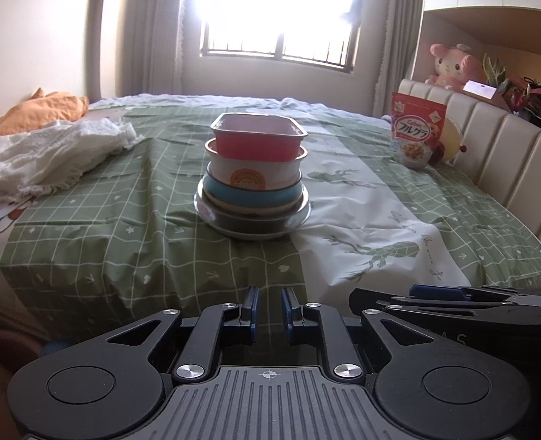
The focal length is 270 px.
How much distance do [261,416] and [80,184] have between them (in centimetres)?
59.9

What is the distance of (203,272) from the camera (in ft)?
1.05

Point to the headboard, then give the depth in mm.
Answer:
(483, 135), 784 mm

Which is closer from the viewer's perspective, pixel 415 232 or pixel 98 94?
pixel 415 232

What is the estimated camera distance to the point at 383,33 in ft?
6.17

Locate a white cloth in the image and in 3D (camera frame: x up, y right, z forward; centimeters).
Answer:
[49,153], at (15.7, -50.7, 44.5)

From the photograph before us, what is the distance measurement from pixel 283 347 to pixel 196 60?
247.3 cm

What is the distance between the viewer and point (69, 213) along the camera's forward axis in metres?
0.37

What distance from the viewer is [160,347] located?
71 millimetres

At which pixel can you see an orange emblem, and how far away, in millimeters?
(247, 180), 339 millimeters

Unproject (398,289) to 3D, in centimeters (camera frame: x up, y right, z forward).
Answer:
(-9.4, 17.6, 32.8)

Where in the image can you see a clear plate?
(228, 226)

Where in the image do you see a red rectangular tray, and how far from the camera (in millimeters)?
(256, 140), 298 millimeters

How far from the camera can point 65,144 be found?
460mm

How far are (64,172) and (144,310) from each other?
39.9 cm

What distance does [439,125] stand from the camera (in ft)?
2.35

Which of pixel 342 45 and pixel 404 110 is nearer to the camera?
pixel 404 110

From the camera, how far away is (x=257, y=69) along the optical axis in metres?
2.15

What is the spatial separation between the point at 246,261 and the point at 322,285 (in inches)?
3.99

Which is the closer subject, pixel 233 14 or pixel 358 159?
pixel 358 159

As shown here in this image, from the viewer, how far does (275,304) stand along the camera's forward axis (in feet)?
1.02

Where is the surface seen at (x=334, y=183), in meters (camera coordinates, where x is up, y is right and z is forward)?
(0.081, 0.143, 0.588)

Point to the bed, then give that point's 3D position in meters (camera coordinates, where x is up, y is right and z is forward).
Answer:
(88,221), at (0.000, -0.295, 0.364)
